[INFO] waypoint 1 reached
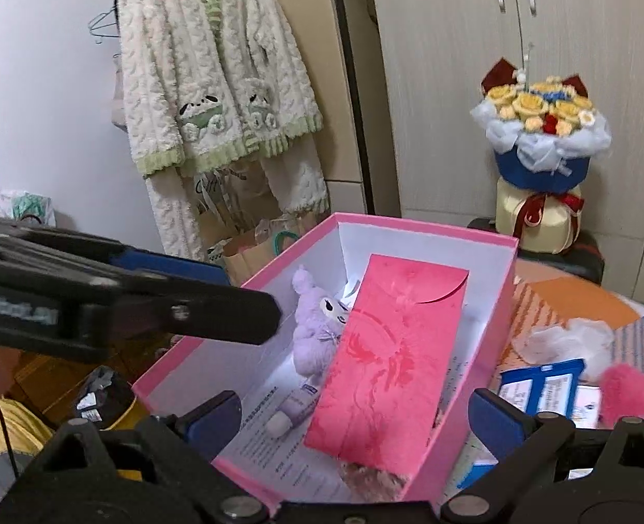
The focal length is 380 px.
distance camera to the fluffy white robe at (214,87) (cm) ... 90.5
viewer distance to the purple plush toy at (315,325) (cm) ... 34.9
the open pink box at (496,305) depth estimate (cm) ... 25.9
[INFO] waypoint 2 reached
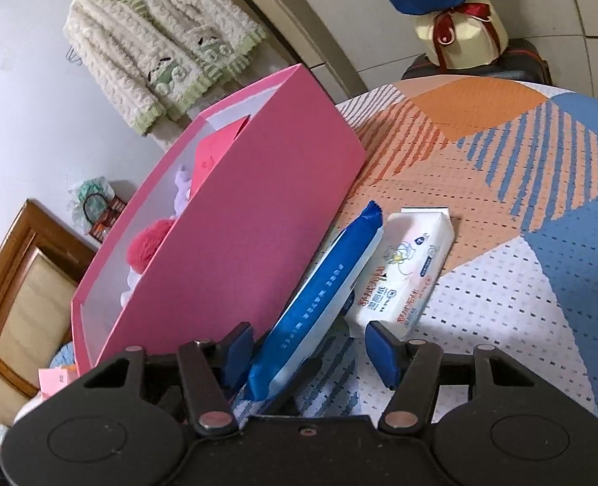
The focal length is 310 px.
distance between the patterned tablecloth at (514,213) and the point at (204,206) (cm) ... 19.8
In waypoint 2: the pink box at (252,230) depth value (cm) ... 21.4
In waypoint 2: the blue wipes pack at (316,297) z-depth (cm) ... 15.1
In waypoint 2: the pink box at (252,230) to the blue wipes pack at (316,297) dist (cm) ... 8.2
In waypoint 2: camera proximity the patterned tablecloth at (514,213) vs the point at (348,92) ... patterned tablecloth at (514,213)
